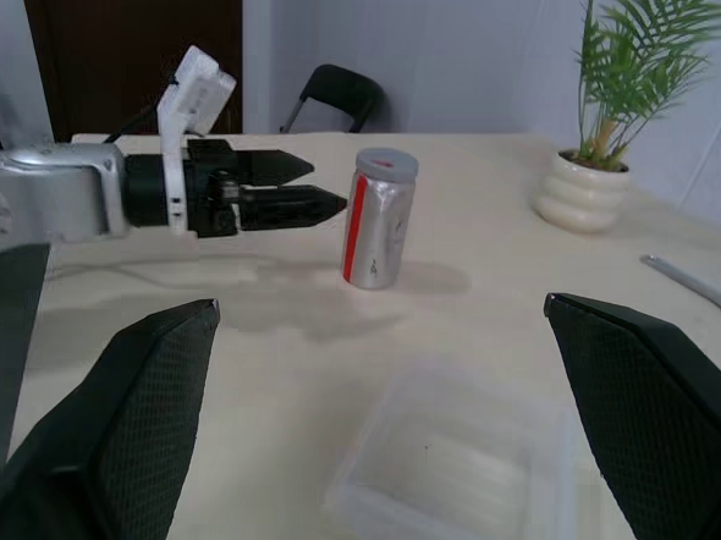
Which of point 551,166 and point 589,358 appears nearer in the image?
point 589,358

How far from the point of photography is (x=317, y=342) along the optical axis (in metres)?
0.331

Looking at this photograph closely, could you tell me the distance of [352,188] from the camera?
36.5cm

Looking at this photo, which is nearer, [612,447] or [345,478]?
[612,447]

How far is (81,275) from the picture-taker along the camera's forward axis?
0.362m

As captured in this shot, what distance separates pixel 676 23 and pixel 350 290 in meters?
0.395

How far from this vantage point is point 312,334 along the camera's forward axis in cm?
33.8

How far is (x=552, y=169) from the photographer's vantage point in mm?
562

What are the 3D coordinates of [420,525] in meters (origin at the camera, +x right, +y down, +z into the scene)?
(0.028, 0.118, 0.222)

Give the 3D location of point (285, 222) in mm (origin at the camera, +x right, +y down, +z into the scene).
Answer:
(-47, -30, 300)

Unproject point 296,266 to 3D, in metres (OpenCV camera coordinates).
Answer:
(-0.055, -0.003, 0.409)

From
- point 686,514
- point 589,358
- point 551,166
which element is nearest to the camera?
point 686,514

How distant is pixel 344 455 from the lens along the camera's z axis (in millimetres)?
250

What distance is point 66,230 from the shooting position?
27.5cm

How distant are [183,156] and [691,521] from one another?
28.3 cm

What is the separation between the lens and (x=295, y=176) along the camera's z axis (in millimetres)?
349

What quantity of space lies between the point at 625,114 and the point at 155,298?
0.497m

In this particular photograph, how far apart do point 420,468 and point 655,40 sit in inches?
18.23

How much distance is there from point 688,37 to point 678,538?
1.816ft

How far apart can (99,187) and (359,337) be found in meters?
0.191

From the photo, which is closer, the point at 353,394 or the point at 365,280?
the point at 353,394

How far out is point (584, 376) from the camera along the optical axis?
0.295 feet

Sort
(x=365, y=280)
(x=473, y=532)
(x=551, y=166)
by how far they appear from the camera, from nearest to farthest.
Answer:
(x=473, y=532) < (x=365, y=280) < (x=551, y=166)
